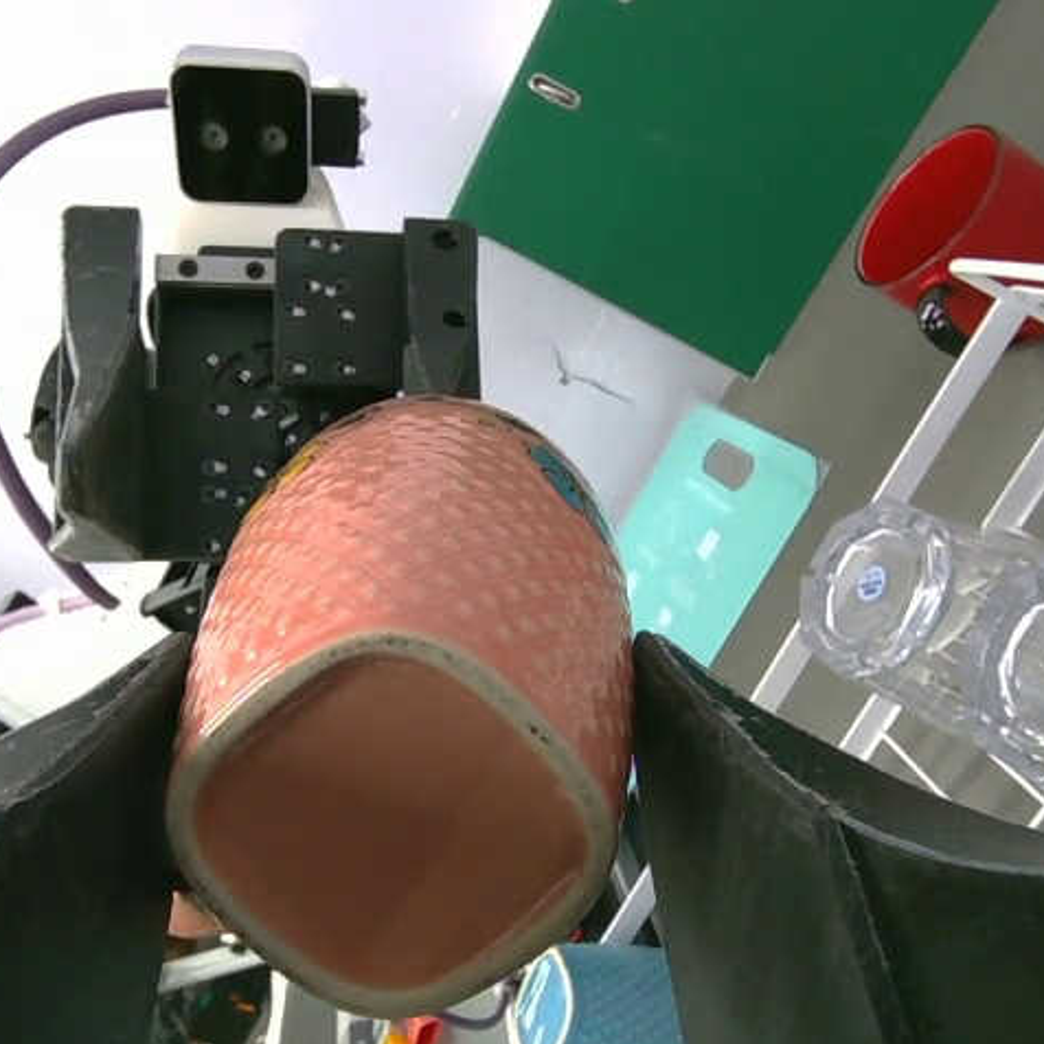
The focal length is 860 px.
[request] Depth to the salmon-pink mug at (402, 773), please.
[reply] Roughly 10.8cm.
[request] Depth to the red mug at (1040, 213), please.
[reply] Roughly 40.2cm.
[request] Width of the salmon-pink mug at (402, 773) greater than 3cm?
[reply] yep
[request] Give an estimate of the overall length of the salmon-pink mug at (402, 773).
[reply] I'd guess 10.4cm.
